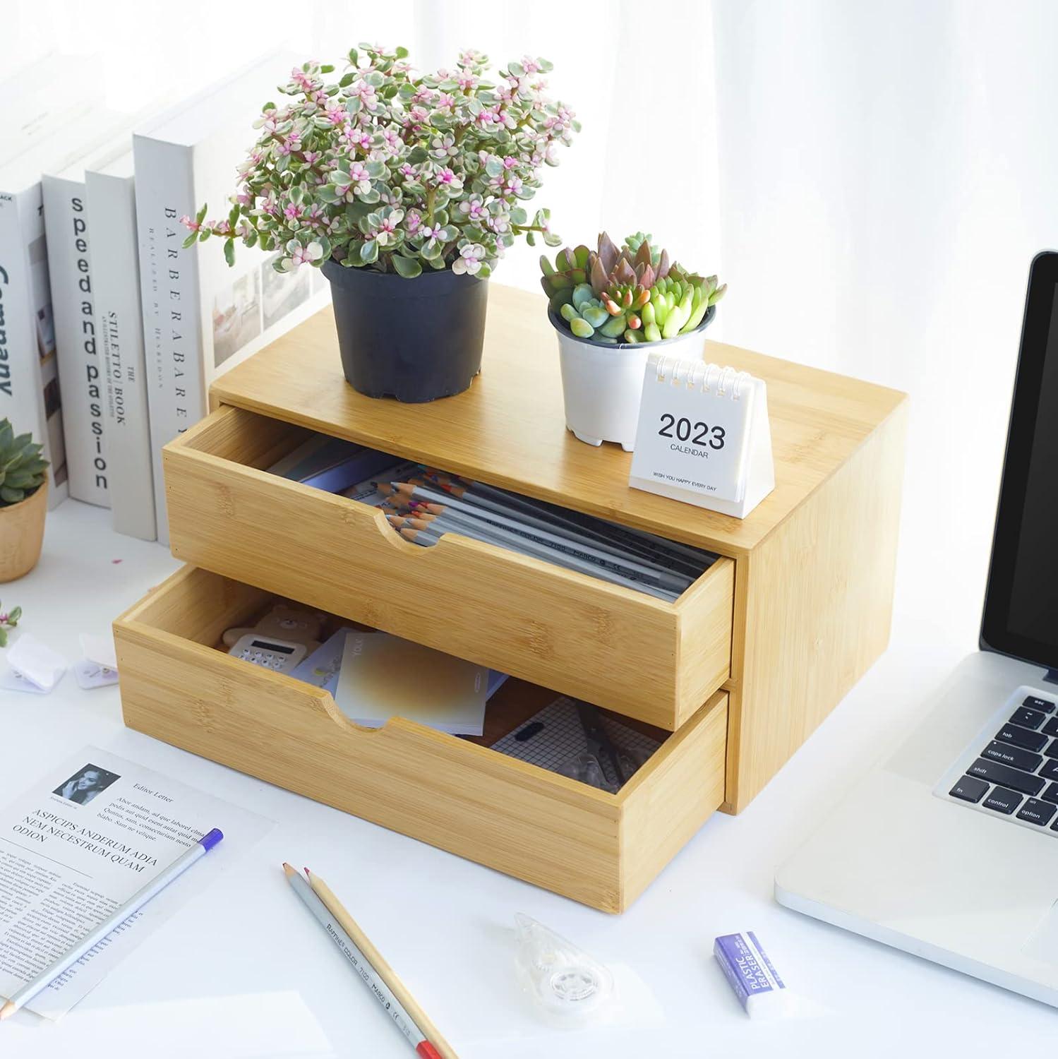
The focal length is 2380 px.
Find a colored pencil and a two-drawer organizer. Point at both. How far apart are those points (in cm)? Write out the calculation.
Colored pencil: at (549, 539), depth: about 124.1 cm
Two-drawer organizer: at (517, 603), depth: about 119.6 cm
Difference across the image: about 3.6 cm
Depth difference = 124.1 - 119.6 = 4.5 cm
Total distance = sqrt(difference across the image^2 + depth difference^2) = sqrt(3.6^2 + 4.5^2) = 5.8 cm
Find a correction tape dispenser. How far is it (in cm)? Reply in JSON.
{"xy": [562, 976], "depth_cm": 114.7}
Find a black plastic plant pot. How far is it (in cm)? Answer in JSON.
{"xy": [408, 330], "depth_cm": 125.3}
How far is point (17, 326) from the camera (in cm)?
146.2
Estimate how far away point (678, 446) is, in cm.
118.0
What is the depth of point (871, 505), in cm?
129.3
